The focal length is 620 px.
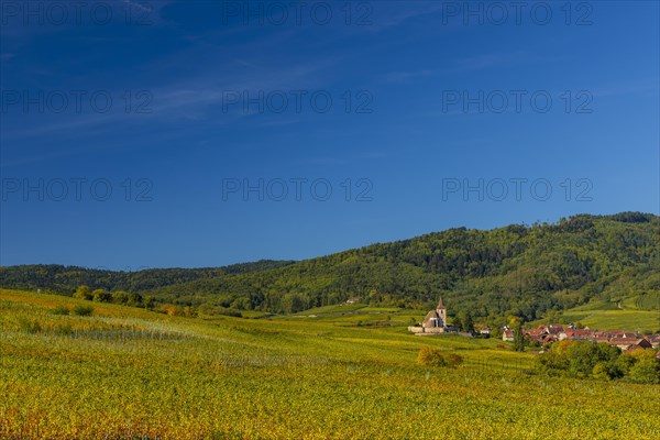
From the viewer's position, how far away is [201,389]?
35.6 m

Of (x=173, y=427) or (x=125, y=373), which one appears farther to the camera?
(x=125, y=373)

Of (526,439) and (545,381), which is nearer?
(526,439)

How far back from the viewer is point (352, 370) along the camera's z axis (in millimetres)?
55406

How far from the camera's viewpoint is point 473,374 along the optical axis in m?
61.4

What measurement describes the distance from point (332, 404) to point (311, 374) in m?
15.8

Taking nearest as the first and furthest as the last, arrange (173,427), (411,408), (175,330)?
(173,427), (411,408), (175,330)

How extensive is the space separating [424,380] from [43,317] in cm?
4746

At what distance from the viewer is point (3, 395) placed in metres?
28.2

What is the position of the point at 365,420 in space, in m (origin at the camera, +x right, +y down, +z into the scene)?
(1.64, 9.20, 28.59)

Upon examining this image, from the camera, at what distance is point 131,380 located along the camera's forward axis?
37219mm

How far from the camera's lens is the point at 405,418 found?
29797mm

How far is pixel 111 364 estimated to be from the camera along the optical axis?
45.2 meters

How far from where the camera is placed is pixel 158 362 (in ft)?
163

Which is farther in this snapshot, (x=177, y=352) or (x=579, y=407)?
(x=177, y=352)

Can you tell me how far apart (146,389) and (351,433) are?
14.5 m

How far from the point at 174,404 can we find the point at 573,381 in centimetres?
4878

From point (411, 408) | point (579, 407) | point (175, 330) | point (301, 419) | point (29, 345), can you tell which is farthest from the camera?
point (175, 330)

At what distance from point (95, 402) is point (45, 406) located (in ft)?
8.80

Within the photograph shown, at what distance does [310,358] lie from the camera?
64.1 metres

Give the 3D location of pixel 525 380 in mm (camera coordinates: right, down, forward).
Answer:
(18994, 15570, 60719)

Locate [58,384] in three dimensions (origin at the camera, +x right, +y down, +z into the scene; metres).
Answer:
(-14.27, 8.65, 32.84)

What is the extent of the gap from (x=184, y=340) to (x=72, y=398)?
136ft
